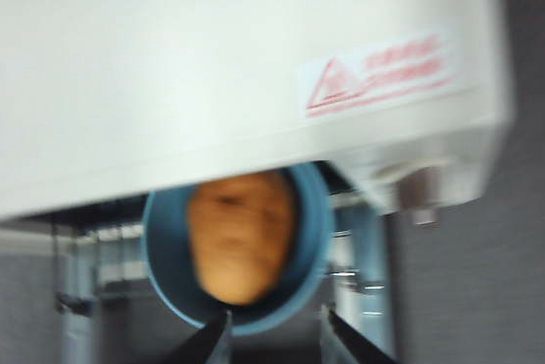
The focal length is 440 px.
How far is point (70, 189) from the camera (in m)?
0.21
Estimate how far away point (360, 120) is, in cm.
16.7
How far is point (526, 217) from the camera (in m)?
0.33
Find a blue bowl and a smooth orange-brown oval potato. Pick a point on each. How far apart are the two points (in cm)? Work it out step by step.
Blue bowl: at (166, 239), depth ≈ 28.7 cm
Smooth orange-brown oval potato: at (239, 216), depth ≈ 24.5 cm
Difference in the image plane ≈ 5.3 cm
Depth difference = 28.7 - 24.5 = 4.2 cm
Distance = sqrt(difference in the image plane^2 + depth difference^2) = sqrt(5.3^2 + 4.2^2) = 6.8 cm
